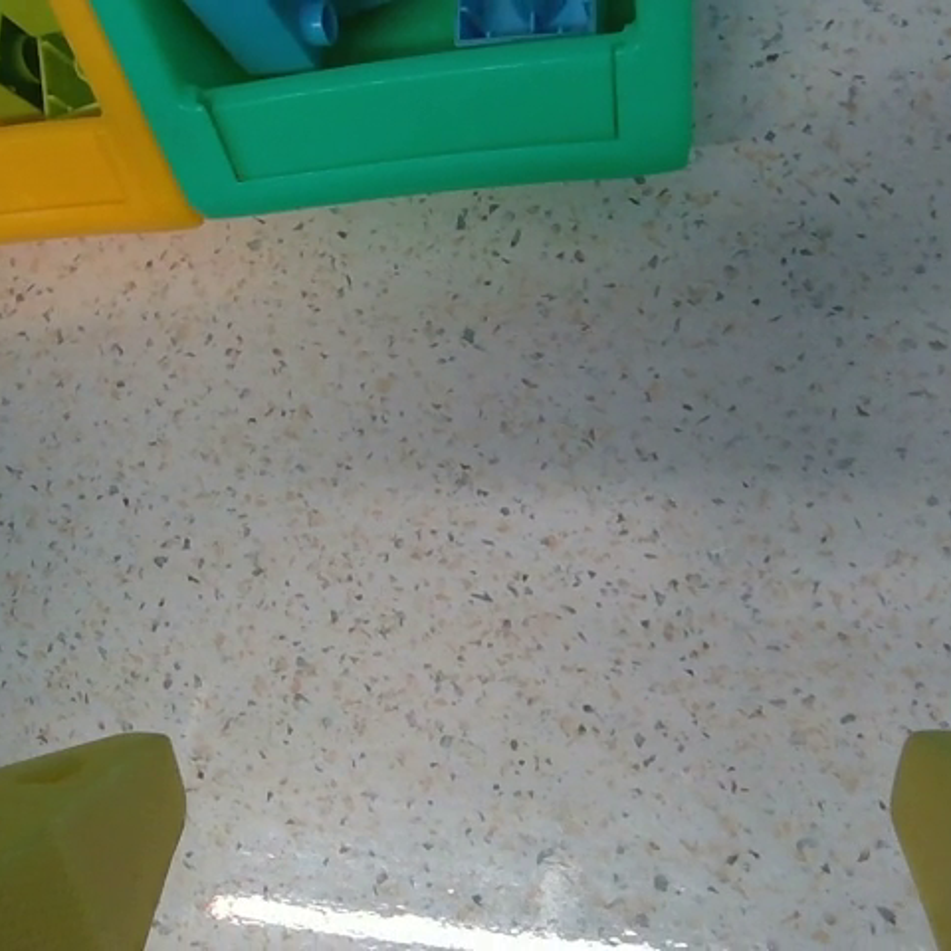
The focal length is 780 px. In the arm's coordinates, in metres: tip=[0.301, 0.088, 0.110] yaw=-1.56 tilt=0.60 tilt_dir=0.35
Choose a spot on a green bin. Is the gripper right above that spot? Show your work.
Green bin: at (421, 129)
Where the gripper would land: (625, 665)
Error right in the image ≈ -0.038 m
Error up in the image ≈ 0.120 m
Image right, in the arm's axes = (cos(yaw), sin(yaw)) = (cos(-1.56), sin(-1.56)) = (0.011, -1.000)
Image up, in the arm's axes = (-sin(yaw), cos(yaw)) = (1.000, 0.011)
Move = error right * image right + error up * image up = -0.038 * (0.011, -1.000) + 0.120 * (1.000, 0.011) = (0.120, 0.039) m
Target = tip + move = (0.301, 0.088) + (0.120, 0.039) = (0.421, 0.127) m
Length of the move = sqrt(0.120^2 + 0.039^2) = 0.126 m
Lined up (within 0.02 m)? 0.126 >= 0.02, so no
